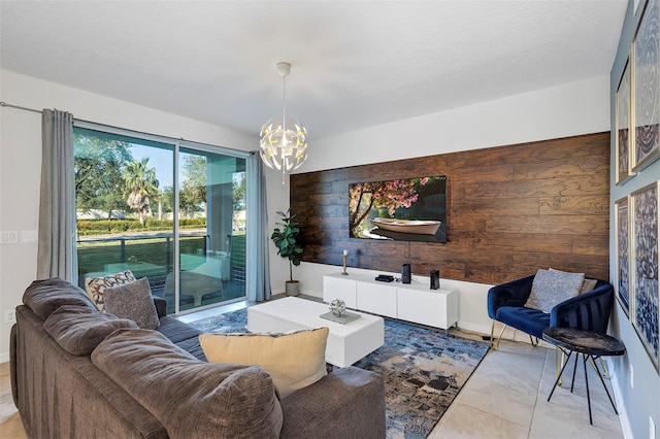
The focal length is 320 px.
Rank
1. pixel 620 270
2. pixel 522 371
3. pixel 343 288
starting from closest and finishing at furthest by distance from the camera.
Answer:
1. pixel 620 270
2. pixel 522 371
3. pixel 343 288

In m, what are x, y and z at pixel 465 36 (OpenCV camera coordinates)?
(1.02, -1.37, 2.37)

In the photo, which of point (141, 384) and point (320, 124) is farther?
point (320, 124)

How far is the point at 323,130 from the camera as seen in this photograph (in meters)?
4.84

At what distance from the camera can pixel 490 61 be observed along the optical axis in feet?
8.95

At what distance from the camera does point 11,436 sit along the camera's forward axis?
193 cm

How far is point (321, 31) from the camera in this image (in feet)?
7.55

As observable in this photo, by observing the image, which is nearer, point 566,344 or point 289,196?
point 566,344

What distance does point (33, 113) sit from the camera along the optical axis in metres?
3.12

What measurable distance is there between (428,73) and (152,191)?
11.6 ft

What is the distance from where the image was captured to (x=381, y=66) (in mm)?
2820

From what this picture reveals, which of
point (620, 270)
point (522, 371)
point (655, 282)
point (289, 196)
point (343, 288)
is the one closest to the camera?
point (655, 282)

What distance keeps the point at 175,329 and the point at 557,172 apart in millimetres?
3835

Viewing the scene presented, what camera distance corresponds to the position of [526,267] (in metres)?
3.38

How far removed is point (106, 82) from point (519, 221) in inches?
179

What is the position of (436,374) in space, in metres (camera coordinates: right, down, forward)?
(0.90, 1.31, 2.68)

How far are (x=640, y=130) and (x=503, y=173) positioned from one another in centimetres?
189

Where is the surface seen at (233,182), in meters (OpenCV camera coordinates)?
(-1.53, -0.58, 5.02)

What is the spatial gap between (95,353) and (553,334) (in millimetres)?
2702

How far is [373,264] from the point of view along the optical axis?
4660 millimetres

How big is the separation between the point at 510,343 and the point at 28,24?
16.3ft

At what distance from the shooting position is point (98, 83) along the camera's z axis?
3.22 m

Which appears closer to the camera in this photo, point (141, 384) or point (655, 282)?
point (141, 384)
